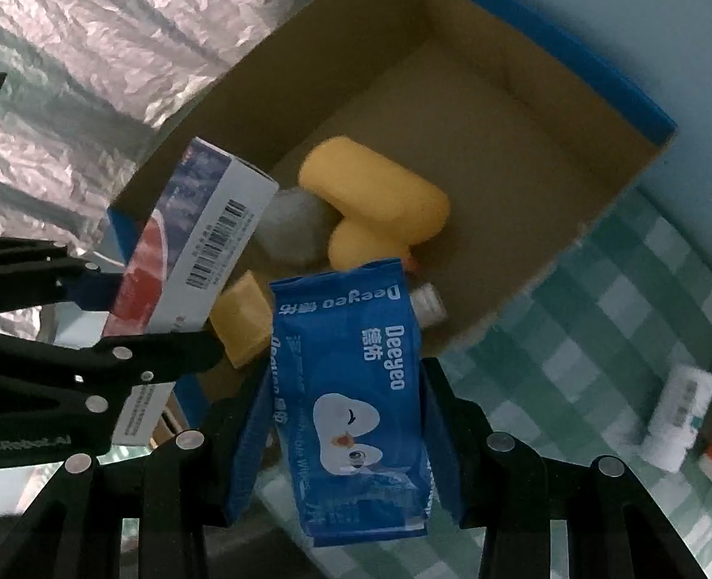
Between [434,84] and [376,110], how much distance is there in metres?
0.06

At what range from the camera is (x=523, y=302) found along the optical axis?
0.26 m

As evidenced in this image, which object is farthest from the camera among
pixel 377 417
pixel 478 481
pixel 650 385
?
pixel 650 385

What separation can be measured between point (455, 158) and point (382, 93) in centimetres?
9.2

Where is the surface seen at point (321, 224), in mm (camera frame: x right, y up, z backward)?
(-23, 43, -254)

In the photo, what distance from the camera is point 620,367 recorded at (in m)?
0.22

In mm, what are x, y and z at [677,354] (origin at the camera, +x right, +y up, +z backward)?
(230, -48, -201)

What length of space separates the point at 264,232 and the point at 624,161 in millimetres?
241

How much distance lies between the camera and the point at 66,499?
5.2cm

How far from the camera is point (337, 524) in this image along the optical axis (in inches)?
4.21

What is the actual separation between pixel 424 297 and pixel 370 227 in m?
0.05

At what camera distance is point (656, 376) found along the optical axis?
20.6 cm

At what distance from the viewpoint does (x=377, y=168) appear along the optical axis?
22.1 cm

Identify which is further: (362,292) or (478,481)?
(362,292)

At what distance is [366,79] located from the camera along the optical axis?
294 millimetres

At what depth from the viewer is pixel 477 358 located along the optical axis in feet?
0.86

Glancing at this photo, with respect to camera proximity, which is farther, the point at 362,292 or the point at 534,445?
the point at 534,445

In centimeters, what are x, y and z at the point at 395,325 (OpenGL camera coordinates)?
(1.2, -1.1, -11.4)

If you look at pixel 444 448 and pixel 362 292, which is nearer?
pixel 444 448

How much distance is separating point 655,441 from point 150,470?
29.6cm

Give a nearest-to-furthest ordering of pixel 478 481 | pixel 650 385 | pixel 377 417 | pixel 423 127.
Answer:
pixel 478 481 < pixel 377 417 < pixel 650 385 < pixel 423 127

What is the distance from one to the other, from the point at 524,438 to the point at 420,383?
17.6cm

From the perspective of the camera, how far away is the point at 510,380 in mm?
250
